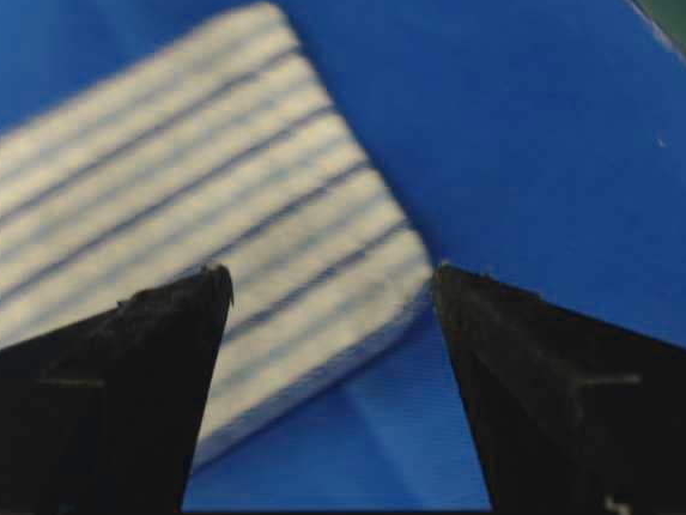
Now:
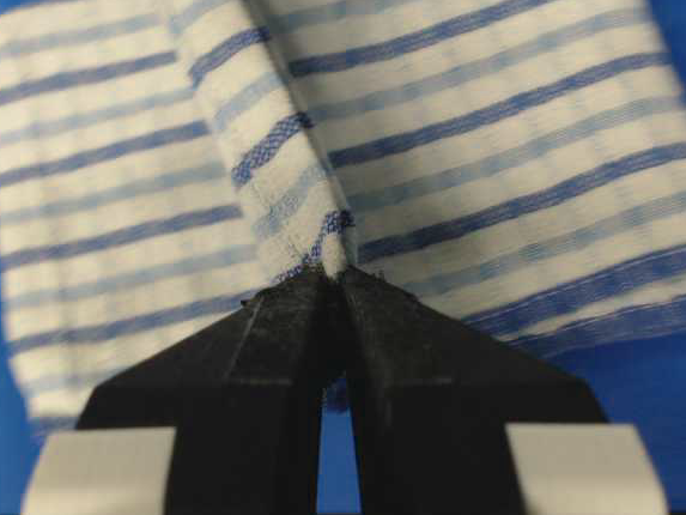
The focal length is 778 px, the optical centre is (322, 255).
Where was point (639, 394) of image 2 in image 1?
out of view
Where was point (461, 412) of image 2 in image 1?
on the gripper
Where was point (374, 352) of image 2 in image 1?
on the gripper
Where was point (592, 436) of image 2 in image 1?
on the gripper
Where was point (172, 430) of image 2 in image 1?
on the gripper
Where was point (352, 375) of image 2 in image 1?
on the gripper
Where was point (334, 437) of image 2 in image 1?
out of view
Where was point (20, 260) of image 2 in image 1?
out of view
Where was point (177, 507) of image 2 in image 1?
on the gripper
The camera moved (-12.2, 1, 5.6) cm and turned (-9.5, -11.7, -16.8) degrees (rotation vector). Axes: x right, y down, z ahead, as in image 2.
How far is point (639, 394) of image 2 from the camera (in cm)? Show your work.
Same point in image 1: out of view, so can't triangulate
Depth ≈ 20.9 cm
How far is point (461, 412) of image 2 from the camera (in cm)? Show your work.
Same point in image 1: it moves with the camera, so can't triangulate
Depth ≈ 8.1 cm
